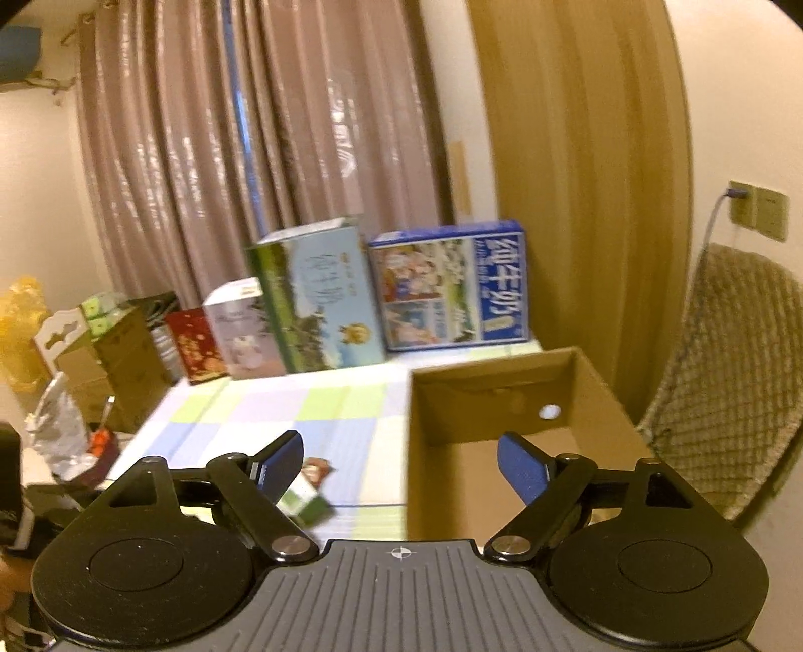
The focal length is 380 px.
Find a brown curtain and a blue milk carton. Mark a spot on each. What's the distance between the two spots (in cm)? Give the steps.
Brown curtain: pixel (251, 151), depth ≈ 129.4 cm
Blue milk carton: pixel (452, 286), depth ≈ 66.3 cm
Offset across the image ≈ 98.3 cm
Depth offset = 129.4 − 66.3 = 63.1 cm
Total distance = √(offset across the image² + depth offset²) = √(98.3² + 63.1²) = 116.8 cm
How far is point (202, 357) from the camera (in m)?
0.722
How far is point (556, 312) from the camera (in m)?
0.775
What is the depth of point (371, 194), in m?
1.410
